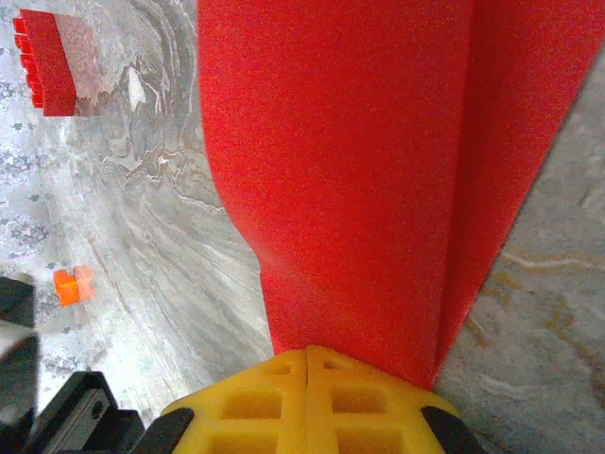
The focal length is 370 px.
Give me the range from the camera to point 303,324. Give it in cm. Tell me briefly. In camera coordinates, point 303,324 has a depth of 9 cm.
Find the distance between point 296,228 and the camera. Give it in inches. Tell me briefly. From the viewpoint of this photo, point 296,228 is 3 in away.
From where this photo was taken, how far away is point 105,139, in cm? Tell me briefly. Along the camera's viewing axis, point 105,139 is 22 cm out.
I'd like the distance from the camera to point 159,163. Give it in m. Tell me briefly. Point 159,163 is at a depth of 0.16 m.
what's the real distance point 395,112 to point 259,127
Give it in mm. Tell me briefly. Point 259,127 lies at a distance from point 395,112 of about 39 mm.
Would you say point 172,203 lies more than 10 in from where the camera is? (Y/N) N.
